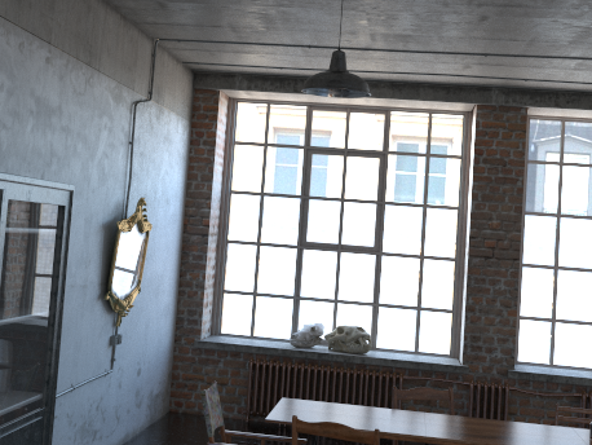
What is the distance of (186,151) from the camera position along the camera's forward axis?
1308cm

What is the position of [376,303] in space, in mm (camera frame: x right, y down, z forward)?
(939, 938, 13756)

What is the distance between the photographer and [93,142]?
361 inches

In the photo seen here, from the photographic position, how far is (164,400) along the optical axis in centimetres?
1292

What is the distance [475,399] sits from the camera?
12891 millimetres

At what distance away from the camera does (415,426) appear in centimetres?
792

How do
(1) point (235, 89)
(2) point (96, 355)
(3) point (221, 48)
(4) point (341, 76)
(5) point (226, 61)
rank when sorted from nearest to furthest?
(4) point (341, 76)
(2) point (96, 355)
(3) point (221, 48)
(5) point (226, 61)
(1) point (235, 89)

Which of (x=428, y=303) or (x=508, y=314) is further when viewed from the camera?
(x=428, y=303)

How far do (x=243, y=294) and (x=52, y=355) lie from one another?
7.38 metres

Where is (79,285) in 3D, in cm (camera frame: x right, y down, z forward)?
(-173, 50, 911)

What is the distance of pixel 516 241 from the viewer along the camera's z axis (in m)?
12.9

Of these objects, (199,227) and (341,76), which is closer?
(341,76)

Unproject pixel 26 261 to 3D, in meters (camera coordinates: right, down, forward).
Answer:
(-1.43, 0.21, 6.03)

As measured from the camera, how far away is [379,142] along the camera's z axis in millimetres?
13806

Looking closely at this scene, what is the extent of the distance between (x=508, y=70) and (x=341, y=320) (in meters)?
3.84

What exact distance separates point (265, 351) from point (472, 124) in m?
3.58

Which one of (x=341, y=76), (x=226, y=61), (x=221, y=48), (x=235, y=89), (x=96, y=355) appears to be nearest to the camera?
(x=341, y=76)

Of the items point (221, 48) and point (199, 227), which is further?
point (199, 227)

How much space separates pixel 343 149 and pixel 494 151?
1.87 meters

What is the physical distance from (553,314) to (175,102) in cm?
501

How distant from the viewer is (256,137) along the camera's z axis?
1395 centimetres

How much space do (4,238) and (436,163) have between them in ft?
28.7

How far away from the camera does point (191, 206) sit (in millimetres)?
13217
